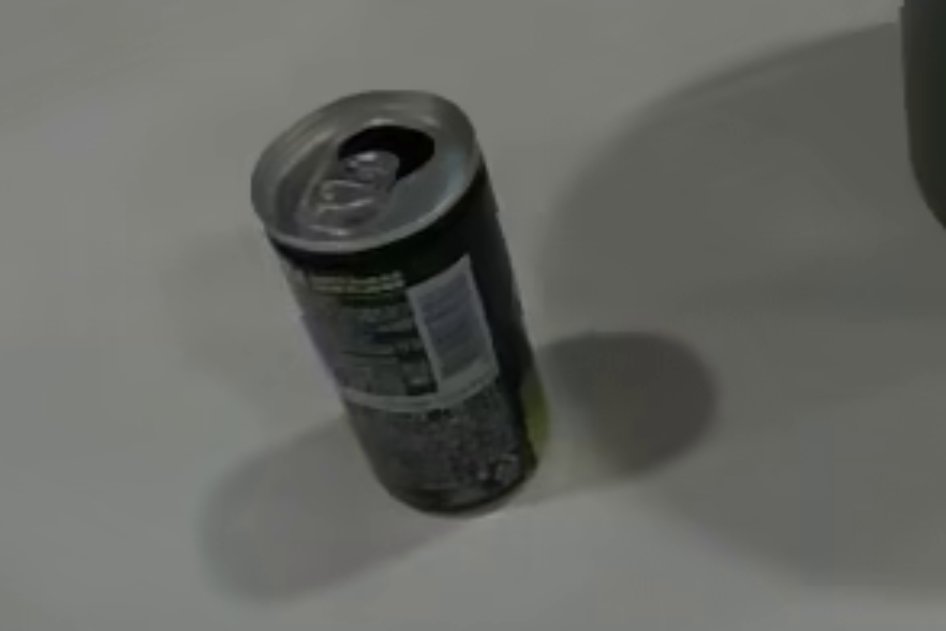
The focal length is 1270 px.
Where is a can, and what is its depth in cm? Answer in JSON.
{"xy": [407, 304], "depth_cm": 28.1}
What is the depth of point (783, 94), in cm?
43.1
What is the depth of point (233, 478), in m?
0.368
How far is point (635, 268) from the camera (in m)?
0.393
